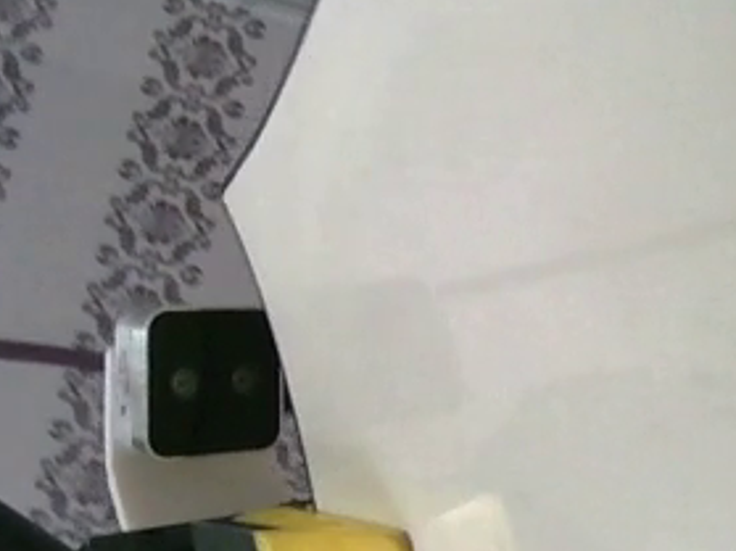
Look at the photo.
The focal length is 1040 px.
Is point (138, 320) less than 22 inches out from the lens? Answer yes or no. yes
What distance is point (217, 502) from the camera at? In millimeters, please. approximately 301 millimeters
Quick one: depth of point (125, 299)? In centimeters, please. approximately 72.1 centimeters
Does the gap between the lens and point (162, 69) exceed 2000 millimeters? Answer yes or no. no
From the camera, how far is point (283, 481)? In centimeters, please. approximately 30.7 centimeters
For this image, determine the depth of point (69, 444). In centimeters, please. approximately 71.2 centimeters
